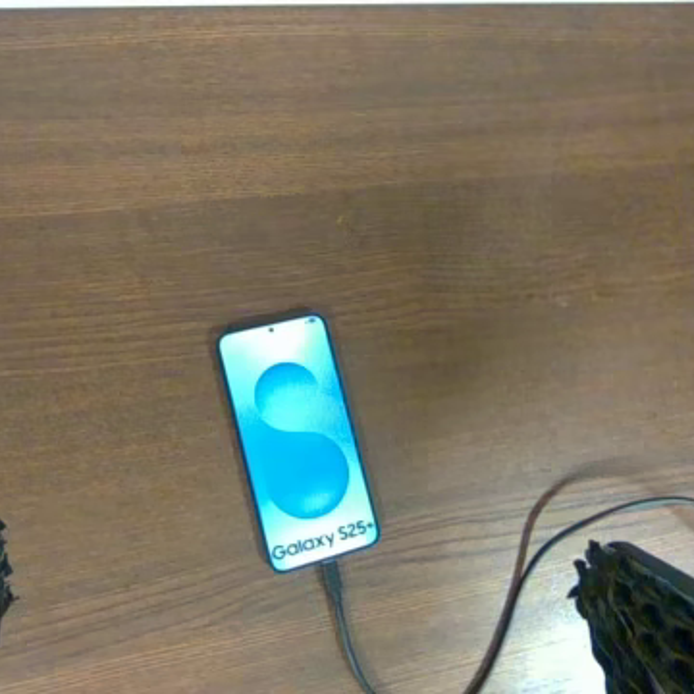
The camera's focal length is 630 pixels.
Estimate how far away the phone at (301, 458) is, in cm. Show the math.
True size ~ 15.6 cm
Edges: (267, 325), (327, 558)
Size in pixels = sqrt((327 - 267)**2 + (558 - 325)**2) = 241 px
Depth = focal length * true size / size in pixels = 630 * 15.6 / 241 = 40.8 cm
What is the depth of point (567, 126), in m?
0.501
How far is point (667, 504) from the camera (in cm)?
46.9
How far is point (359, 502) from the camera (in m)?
0.411
